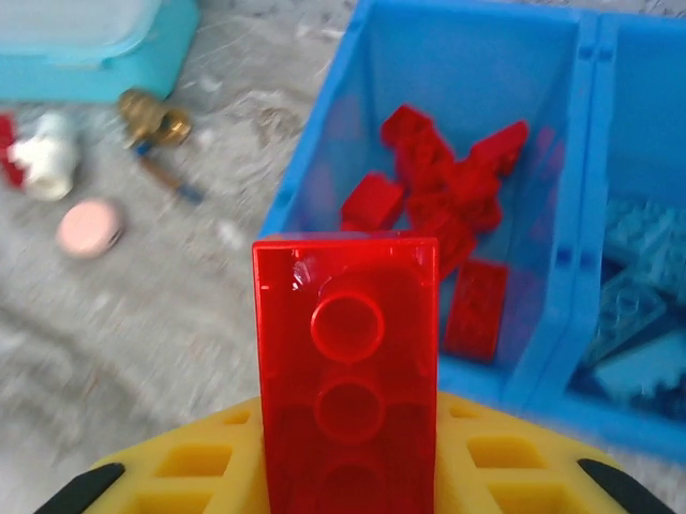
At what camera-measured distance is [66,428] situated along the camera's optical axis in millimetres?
296

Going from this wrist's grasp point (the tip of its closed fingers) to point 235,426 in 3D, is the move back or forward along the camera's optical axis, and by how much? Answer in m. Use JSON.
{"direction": "back", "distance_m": 0.018}

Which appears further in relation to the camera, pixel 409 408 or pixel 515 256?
pixel 515 256

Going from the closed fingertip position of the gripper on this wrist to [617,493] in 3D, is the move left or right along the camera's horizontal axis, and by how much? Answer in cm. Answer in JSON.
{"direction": "right", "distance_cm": 3.5}

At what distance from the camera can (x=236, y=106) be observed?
406 millimetres

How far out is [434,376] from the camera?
0.217ft

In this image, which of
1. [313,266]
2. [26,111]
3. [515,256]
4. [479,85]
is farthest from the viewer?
[26,111]

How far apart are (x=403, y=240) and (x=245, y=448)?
0.042 meters

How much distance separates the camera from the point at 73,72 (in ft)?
1.235

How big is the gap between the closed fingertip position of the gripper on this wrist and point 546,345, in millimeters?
136

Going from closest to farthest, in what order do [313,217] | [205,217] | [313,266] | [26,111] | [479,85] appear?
1. [313,266]
2. [313,217]
3. [479,85]
4. [205,217]
5. [26,111]

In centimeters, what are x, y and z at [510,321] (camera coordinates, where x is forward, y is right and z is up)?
(24.5, 9.8, -3.8)

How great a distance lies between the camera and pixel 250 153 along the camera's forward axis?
1.247 ft

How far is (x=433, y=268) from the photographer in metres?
0.063

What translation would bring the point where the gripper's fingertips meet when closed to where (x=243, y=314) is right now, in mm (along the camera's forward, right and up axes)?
(225, -78, -8)

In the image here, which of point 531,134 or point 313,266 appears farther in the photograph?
point 531,134

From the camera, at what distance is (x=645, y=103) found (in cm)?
28.5

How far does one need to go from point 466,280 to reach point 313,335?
23.7cm

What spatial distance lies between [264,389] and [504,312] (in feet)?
0.766

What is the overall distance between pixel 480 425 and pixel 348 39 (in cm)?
26.1

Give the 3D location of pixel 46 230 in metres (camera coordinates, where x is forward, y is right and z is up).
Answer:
(0.368, -0.265, 0.024)

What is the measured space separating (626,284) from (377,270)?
0.898 feet

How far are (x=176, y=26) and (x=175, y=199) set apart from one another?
0.613 ft

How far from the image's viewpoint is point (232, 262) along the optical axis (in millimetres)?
337

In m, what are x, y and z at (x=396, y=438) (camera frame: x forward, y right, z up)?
(0.067, 0.008, -0.029)

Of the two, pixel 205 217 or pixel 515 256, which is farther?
pixel 205 217

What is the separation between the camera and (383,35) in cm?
29.8
